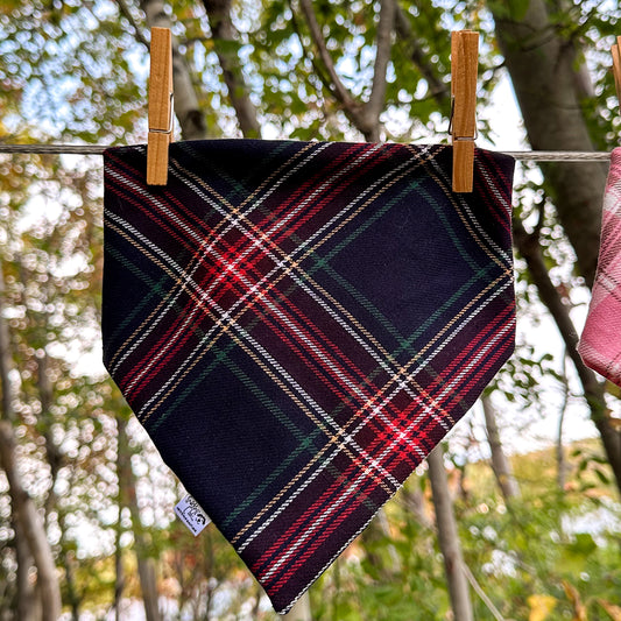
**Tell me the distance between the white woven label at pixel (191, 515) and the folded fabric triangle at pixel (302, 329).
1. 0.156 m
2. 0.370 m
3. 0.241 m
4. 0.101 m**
4

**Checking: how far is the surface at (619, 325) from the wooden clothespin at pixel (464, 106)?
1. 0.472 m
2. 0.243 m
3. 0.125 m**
3

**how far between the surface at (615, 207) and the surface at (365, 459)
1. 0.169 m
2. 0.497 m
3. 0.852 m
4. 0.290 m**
1

